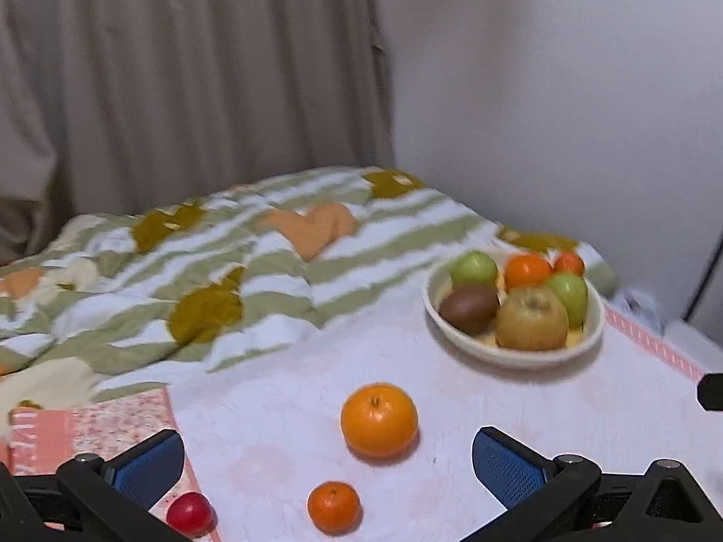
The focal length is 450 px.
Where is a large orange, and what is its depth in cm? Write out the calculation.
Position in the image: (379, 417)
Endpoints: (340, 420), (417, 420)
Size in the image = 417 - 340 = 77 px
Physical size ≈ 5.8 cm
Distance = focal length · physical size / size in the image = 450 · 5.8 / 77 = 33.9 cm
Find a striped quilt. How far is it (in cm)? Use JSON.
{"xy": [132, 303], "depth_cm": 84.2}
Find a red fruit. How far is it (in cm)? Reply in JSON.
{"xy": [192, 512], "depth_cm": 29.2}
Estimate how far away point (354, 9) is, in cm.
121.9
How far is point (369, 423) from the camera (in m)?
0.32
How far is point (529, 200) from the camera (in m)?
1.07
